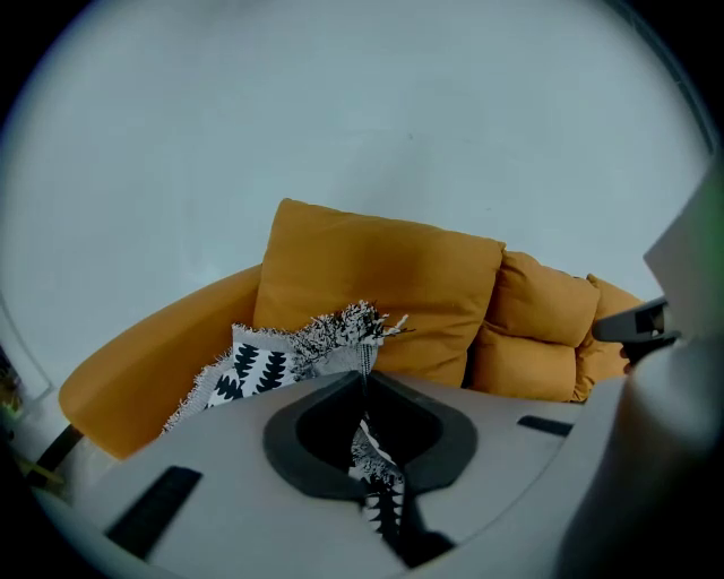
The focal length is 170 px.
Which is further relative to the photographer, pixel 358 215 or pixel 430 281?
pixel 358 215

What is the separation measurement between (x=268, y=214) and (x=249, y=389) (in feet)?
1.691

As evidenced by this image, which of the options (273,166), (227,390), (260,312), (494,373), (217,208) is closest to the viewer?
(227,390)

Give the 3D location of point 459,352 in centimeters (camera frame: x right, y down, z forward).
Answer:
(17.6, 11.4, 27.5)

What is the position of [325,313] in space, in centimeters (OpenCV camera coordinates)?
(-6.5, 4.3, 29.7)

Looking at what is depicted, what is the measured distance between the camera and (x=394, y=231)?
0.292m

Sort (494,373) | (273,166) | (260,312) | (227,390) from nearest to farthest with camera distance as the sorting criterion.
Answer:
(227,390)
(494,373)
(260,312)
(273,166)

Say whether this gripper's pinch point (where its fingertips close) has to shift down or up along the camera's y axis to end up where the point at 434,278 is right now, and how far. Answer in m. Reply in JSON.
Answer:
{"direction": "up", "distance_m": 0.071}

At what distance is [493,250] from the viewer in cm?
27.0

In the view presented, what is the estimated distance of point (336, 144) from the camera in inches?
15.08

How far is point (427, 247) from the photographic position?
274 millimetres

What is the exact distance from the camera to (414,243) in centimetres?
27.8

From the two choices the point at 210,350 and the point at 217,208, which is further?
the point at 217,208

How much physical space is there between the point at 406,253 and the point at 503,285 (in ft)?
0.705

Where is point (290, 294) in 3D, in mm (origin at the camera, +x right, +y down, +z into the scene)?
(-140, 10, 319)

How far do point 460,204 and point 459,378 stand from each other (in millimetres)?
406

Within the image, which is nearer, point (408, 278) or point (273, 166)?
point (408, 278)

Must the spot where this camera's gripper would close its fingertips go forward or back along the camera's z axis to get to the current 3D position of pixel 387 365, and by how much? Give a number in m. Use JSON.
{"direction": "forward", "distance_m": 0.162}

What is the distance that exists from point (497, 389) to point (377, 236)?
38.3cm

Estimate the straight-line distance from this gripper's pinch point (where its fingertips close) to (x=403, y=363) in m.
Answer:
0.186

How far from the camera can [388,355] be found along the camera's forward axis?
0.898ft

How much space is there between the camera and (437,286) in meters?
0.265

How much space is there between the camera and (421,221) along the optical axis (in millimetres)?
416

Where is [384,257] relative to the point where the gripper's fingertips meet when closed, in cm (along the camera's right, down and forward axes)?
(2.9, -10.7, 17.1)

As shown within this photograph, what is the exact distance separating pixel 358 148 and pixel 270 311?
459 mm

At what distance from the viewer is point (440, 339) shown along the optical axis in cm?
27.0

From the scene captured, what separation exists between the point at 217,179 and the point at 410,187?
0.723 metres
